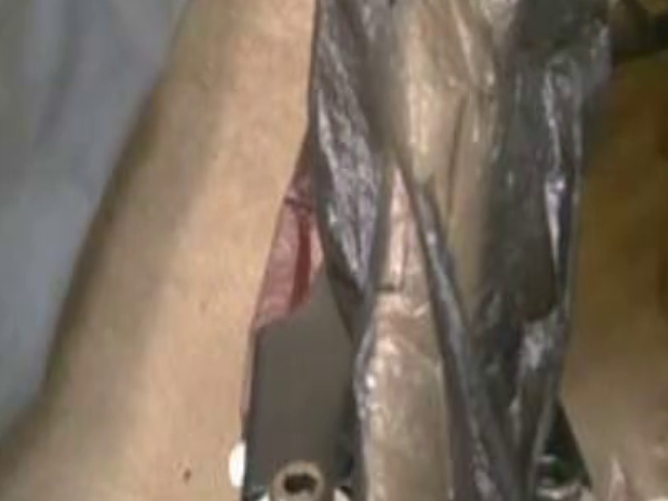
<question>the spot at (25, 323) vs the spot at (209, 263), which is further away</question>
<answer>the spot at (209, 263)</answer>
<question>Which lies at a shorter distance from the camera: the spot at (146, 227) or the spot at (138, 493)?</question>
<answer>the spot at (138, 493)</answer>
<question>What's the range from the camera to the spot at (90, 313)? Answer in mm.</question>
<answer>around 699 mm</answer>
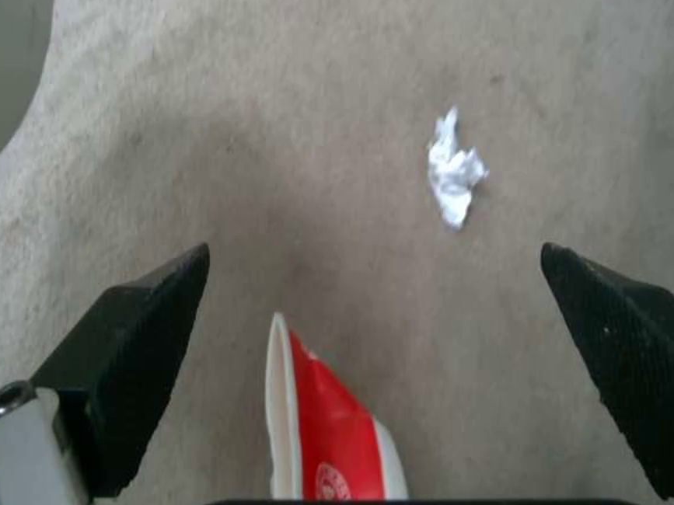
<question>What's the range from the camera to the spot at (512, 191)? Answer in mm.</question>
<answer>around 329 mm</answer>
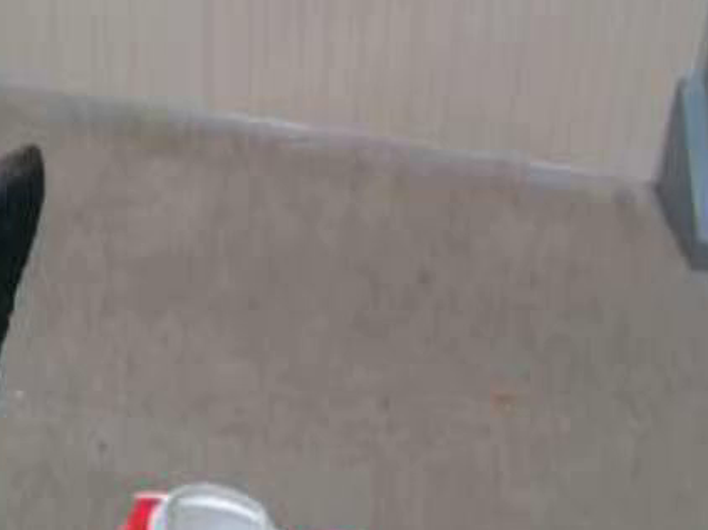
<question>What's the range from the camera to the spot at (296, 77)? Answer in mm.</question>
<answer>around 1002 mm</answer>
